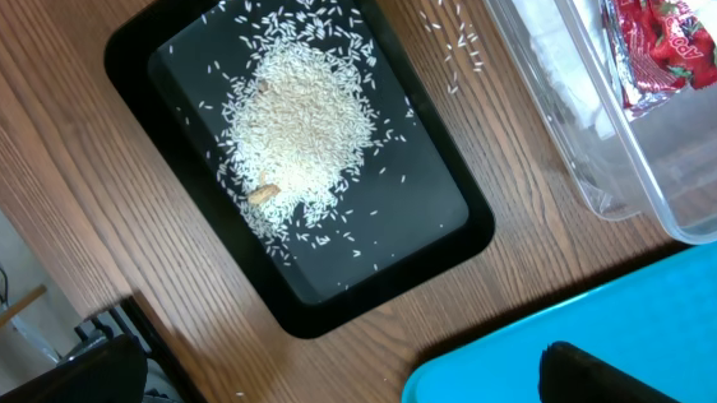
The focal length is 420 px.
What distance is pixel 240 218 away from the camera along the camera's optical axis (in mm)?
349

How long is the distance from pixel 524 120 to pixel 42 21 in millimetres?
389

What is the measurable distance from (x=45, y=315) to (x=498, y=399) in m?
1.515

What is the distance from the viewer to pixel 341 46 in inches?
12.50

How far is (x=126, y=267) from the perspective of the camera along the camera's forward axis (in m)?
0.364

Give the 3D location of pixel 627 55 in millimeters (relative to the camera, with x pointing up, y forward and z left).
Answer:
(98, 283, -180)

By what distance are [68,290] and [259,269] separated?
0.185 m

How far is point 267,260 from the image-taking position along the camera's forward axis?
0.357 metres

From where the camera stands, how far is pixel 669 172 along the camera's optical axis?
0.329 meters

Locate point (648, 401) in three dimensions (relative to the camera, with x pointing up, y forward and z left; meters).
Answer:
(-0.032, 0.067, -0.047)

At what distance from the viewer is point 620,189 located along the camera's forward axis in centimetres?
32.8

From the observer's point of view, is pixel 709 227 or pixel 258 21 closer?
pixel 709 227

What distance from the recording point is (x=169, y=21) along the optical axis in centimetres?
31.6

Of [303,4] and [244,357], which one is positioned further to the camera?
[244,357]

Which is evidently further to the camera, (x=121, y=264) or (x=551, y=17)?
(x=121, y=264)

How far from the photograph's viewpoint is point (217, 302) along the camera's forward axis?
1.213 ft

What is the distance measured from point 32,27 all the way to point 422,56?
1.017 feet

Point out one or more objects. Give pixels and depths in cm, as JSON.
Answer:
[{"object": "teal tray", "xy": [495, 376], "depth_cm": 37.5}, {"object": "black tray", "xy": [447, 236], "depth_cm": 35.0}, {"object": "tub", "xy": [650, 172], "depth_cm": 23.6}]
